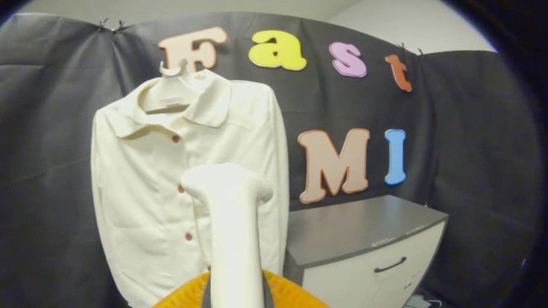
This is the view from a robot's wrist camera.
Give the depth of the shirt at (146, 192) relative to the camera. Answer in centimeters. Answer: 32.8cm
Distance of the spot at (142, 262) from the lens? Answer in centimeters. Answer: 30.0cm
Compute the depth of the spot at (292, 199) in camera coordinates. Answer in centimeters. Answer: 75.6cm
